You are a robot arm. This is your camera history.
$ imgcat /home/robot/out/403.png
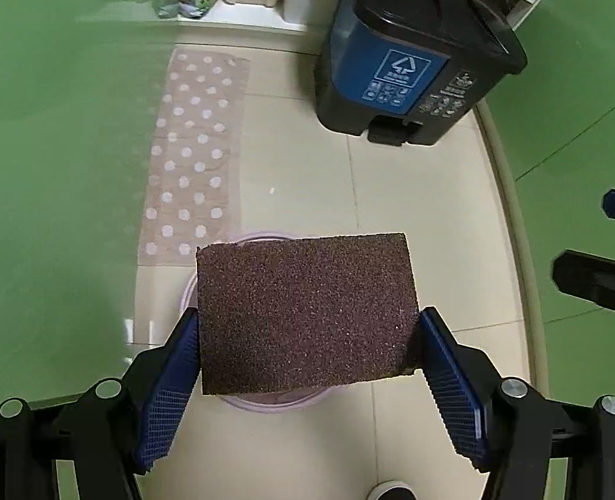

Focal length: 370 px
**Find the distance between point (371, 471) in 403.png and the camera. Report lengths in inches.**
About 25.5 in

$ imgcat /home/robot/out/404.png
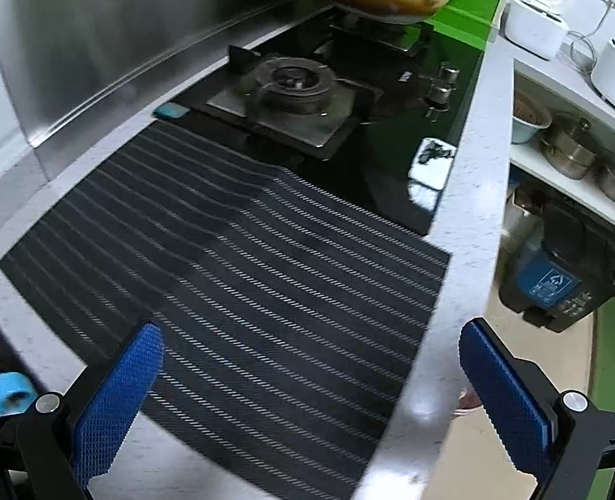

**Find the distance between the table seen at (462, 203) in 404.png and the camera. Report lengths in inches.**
About 17.4 in

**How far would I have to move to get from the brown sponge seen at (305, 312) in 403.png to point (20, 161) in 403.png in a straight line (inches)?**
About 8.9 in

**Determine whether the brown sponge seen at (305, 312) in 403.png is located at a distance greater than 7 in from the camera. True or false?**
False

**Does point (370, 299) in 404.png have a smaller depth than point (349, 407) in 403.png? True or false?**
True

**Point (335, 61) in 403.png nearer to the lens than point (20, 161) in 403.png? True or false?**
False

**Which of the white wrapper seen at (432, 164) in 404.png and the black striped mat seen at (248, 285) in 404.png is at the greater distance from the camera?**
The white wrapper

